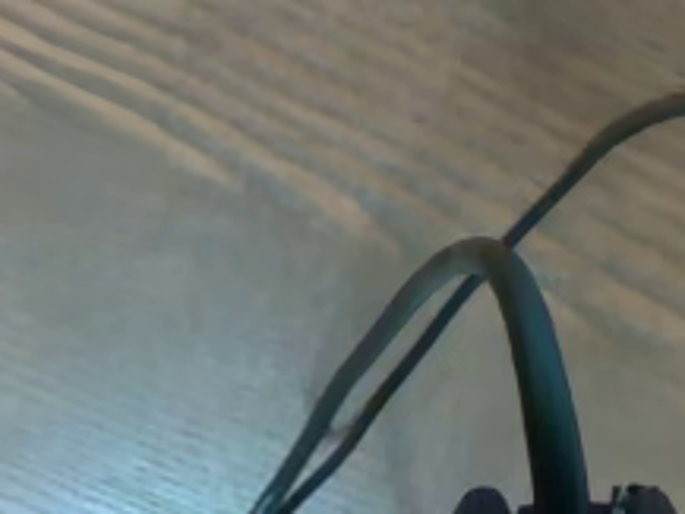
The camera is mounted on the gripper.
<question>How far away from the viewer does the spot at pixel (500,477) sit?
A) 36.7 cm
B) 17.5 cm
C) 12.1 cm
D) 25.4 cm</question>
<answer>A</answer>
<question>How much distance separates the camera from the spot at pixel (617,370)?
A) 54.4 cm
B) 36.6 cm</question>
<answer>B</answer>
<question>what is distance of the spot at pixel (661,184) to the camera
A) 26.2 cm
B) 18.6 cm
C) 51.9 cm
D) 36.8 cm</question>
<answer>D</answer>
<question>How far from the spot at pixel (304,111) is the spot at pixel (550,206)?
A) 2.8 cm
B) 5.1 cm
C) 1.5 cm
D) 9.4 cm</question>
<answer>D</answer>
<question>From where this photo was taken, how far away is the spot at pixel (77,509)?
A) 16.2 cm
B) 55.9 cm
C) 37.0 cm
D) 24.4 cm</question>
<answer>C</answer>
